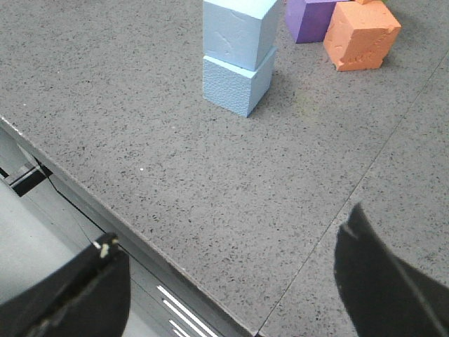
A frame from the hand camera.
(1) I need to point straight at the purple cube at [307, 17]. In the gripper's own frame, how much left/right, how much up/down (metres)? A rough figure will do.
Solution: right 0.10 m / up 0.09 m
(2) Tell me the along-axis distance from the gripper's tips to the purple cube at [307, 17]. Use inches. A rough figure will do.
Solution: approx. 15 in
